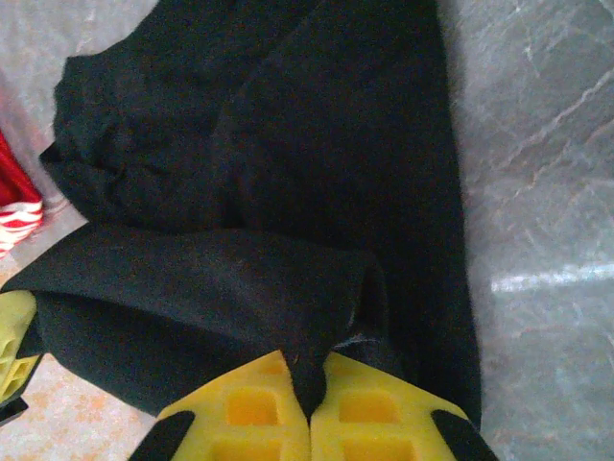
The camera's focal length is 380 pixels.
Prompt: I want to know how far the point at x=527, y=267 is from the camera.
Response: Roughly 13.2 centimeters.

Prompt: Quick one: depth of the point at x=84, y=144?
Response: Roughly 23.7 centimeters.

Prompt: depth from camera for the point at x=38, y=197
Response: Roughly 36.8 centimeters.

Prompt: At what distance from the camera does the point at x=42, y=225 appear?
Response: Roughly 41.8 centimeters.

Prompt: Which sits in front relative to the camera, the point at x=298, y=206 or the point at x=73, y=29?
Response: The point at x=298, y=206.

